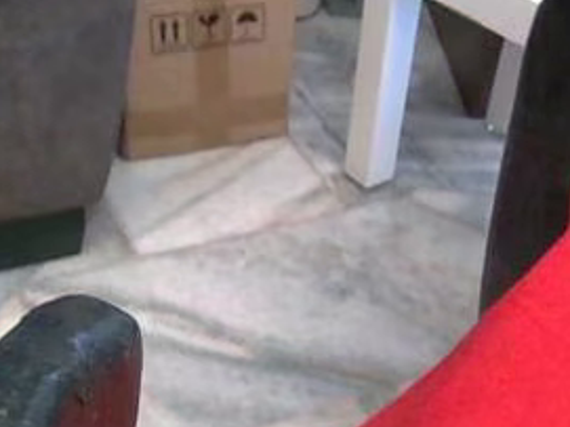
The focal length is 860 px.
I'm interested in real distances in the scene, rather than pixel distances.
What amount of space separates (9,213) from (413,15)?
1.629ft

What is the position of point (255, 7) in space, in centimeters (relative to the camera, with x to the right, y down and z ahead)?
(-3.7, -25.7, 109.1)

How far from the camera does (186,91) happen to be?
1.11 meters

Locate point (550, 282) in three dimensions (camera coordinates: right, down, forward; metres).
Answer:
(0.125, 0.033, 0.394)

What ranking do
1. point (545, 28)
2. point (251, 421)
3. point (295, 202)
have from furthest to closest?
point (295, 202) → point (251, 421) → point (545, 28)

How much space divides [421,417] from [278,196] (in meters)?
0.70

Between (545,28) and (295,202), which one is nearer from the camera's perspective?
(545,28)

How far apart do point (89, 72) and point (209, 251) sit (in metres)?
0.26

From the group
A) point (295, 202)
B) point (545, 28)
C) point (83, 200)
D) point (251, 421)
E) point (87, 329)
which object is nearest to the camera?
point (87, 329)

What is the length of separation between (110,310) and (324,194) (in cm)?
100.7

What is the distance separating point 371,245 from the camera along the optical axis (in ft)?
3.38

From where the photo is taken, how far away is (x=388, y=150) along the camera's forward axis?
1100 millimetres

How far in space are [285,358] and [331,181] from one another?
32.7 centimetres

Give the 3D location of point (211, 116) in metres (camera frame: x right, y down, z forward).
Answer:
(-0.098, -0.127, 1.143)

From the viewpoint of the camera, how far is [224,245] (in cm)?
101.1

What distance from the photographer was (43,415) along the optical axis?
0.07m

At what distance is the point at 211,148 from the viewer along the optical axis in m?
1.17

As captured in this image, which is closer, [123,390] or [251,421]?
[123,390]

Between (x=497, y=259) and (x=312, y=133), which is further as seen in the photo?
(x=312, y=133)

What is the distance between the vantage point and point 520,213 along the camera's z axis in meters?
0.59

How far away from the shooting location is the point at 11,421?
2.75 inches

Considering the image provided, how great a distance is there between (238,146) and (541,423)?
34.03 inches

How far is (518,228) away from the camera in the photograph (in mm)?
592
